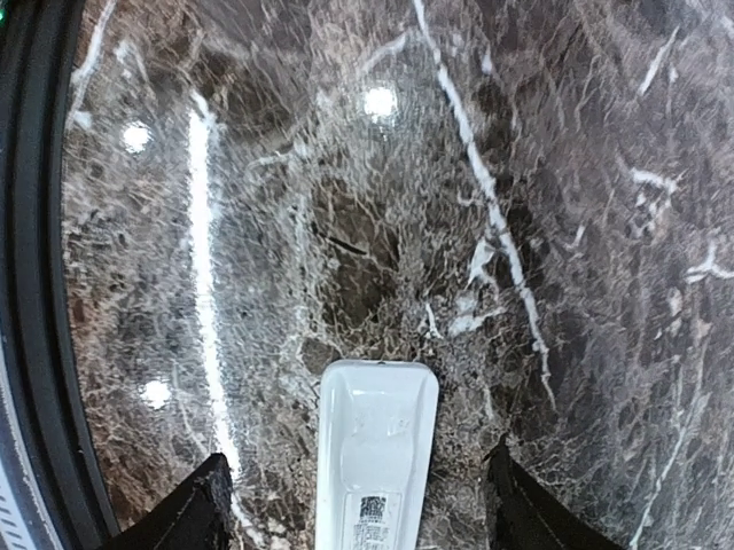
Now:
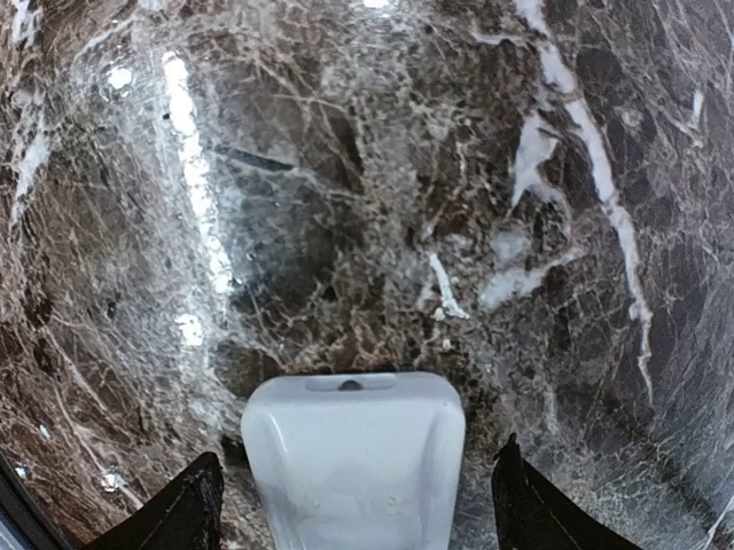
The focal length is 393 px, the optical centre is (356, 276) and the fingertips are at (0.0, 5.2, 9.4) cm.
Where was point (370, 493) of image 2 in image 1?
[390, 416]
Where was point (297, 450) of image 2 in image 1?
[354, 389]
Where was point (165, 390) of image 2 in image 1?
[266, 367]
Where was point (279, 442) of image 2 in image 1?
[344, 385]
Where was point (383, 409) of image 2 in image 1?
[400, 373]
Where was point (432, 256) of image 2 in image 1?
[427, 305]
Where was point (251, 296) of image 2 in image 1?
[334, 315]
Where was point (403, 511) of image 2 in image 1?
[406, 431]
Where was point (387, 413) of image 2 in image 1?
[402, 375]
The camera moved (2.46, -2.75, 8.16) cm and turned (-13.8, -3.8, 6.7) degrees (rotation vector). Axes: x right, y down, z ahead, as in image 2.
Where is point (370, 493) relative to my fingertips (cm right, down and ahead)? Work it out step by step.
In image 1: (390, 416)
Lens distortion: significant, but it mostly cancels in the depth
Without the rotation = (390, 416) rotated by (13.8, 3.8, -6.7) degrees = (424, 311)
Shift in y = 311 - 493 = -182 px
Pixels from centre = 311 - 276 = 35 px
Depth = (focal length * move down - pixels from centre * move ahead) / shift = (393 * (-2.75) - 35 * 8.16) / (-182) = (-1080.75 - 285.6) / (-182) = -1366.35 / (-182) = 7.5 cm
Right of the camera: about 0.3 cm
Down from the camera: about 4.7 cm
From the fingertips = (right, down, depth) - fingertips = (0.3, 4.7, 7.5) - (0.0, 5.2, 9.4) = (0.3, -0.5, -1.9) cm
Between the fingers? maybe
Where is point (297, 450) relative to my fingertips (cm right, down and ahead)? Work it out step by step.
In image 1: (354, 389)
Lens distortion: small
Without the rotation = (354, 389) rotated by (13.8, 3.8, -6.7) degrees = (387, 290)
Shift in y = 290 - 450 = -160 px
Pixels from centre = 290 - 276 = 14 px
Depth = (focal length * move down - pixels from centre * move ahead) / shift = (393 * (-2.75) - 14 * 8.16) / (-160) = (-1080.75 - 114.24) / (-160) = -1194.99 / (-160) = 7.5 cm
Right of the camera: about -1.2 cm
Down from the camera: about 3.6 cm
From the fingertips = (right, down, depth) - fingertips = (-1.2, 3.6, 7.5) - (0.0, 5.2, 9.4) = (-1.2, -1.6, -1.9) cm
Between the fingers? no
